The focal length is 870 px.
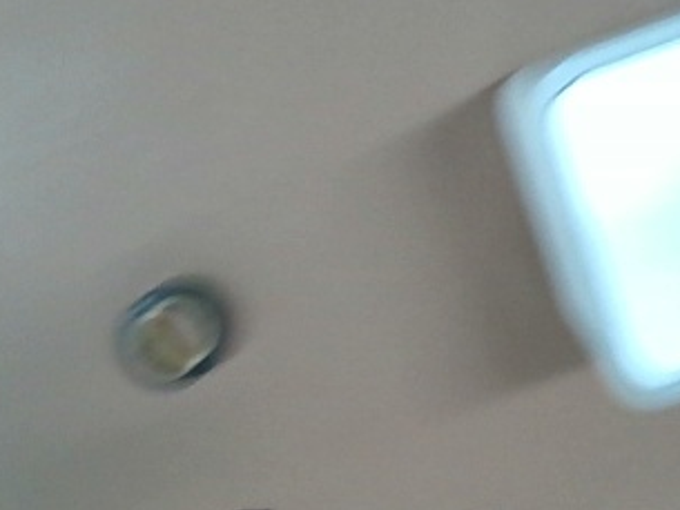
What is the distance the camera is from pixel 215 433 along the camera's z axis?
491 millimetres

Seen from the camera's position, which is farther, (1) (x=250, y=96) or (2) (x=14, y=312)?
(2) (x=14, y=312)

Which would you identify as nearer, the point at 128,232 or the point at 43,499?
the point at 128,232

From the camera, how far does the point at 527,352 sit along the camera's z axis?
1.552ft

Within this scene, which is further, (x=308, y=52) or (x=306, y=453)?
(x=306, y=453)

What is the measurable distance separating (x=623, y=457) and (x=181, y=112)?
1.019 feet

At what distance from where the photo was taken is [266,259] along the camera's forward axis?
0.468m

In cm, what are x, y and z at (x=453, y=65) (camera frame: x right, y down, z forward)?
(5.9, -9.7, 44.1)

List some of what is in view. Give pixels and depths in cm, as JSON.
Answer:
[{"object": "tape roll", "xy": [172, 332], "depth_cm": 47.8}]

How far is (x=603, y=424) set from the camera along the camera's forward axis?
480 millimetres

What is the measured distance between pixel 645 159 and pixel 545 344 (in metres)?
0.166

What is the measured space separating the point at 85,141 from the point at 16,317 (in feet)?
0.342

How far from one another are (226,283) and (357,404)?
0.099 m

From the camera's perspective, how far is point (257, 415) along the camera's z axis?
1.600 feet

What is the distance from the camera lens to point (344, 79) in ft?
1.460

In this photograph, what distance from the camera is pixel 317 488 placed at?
496mm

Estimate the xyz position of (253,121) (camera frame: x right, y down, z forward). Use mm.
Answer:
(-44, -68, 452)

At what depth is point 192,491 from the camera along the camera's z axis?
19.66 inches
